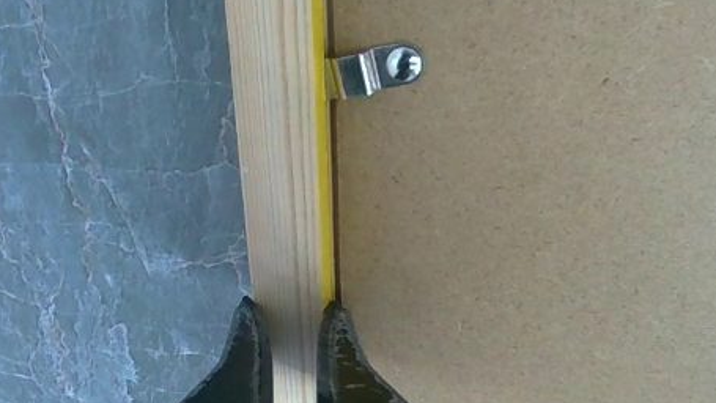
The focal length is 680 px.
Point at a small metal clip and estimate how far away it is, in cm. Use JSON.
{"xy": [370, 71], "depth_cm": 12.3}
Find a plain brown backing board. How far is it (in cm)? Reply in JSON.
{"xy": [653, 210], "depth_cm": 12.2}
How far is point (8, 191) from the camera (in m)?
0.172
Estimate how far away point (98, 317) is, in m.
0.185
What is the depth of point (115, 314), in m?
0.182
